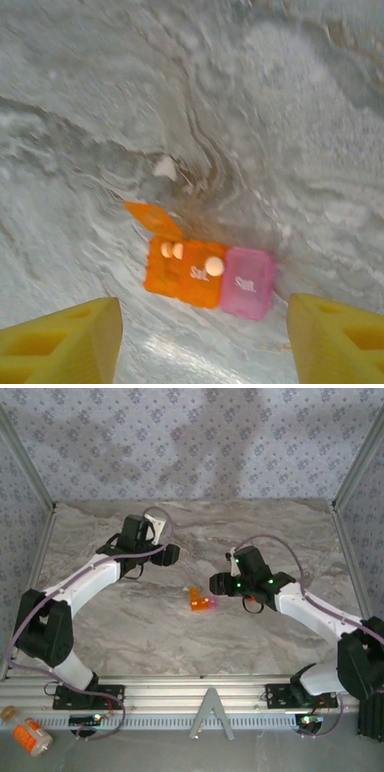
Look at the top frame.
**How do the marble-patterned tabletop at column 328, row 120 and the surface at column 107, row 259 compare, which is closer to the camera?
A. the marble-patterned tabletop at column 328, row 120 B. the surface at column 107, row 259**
A.

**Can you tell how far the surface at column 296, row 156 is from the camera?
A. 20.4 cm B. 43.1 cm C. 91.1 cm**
A.

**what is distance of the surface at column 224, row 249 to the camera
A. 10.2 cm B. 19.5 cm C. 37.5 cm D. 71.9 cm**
B.

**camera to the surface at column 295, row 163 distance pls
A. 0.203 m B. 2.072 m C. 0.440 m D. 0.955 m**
A.

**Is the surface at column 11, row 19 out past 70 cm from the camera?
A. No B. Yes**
A.

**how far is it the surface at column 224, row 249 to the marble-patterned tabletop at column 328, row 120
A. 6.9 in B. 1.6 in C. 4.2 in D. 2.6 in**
C.

